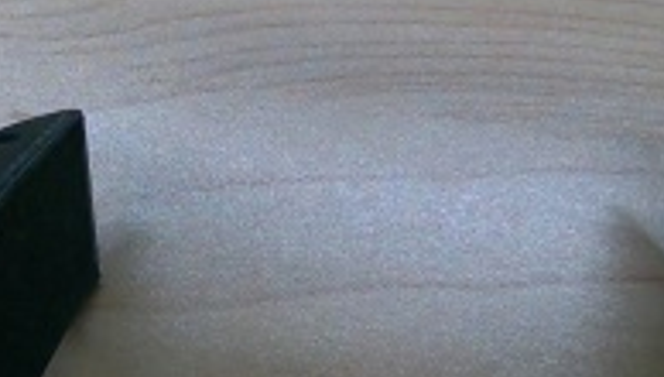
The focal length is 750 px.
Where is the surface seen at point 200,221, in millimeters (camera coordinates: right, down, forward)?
(-18, 4, 105)

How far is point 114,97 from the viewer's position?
0.369ft

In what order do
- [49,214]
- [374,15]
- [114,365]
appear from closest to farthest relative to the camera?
[49,214]
[114,365]
[374,15]

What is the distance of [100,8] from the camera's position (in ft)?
0.389

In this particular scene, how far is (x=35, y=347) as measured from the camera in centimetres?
7.5

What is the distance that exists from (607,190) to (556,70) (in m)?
0.021

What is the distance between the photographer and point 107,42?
0.381 feet

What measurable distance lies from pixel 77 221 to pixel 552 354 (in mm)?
61

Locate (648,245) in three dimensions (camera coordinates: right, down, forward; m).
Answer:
(0.044, 0.008, 0.105)

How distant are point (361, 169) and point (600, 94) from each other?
39 millimetres

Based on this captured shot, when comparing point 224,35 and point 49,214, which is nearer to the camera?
point 49,214

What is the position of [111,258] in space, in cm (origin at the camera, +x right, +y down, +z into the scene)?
(-3.0, 0.9, 10.3)

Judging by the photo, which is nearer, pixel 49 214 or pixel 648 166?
pixel 49 214

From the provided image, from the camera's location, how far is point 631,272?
0.103m

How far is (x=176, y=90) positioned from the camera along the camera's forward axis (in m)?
0.113

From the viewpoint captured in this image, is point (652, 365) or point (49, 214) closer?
point (49, 214)

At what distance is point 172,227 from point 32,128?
0.029m

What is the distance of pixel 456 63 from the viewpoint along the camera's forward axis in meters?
0.116

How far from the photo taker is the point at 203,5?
11.9 cm

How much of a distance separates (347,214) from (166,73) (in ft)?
0.118

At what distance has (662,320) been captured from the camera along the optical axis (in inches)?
3.98

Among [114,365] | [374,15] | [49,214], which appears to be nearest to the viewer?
[49,214]

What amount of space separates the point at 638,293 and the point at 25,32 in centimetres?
9.9
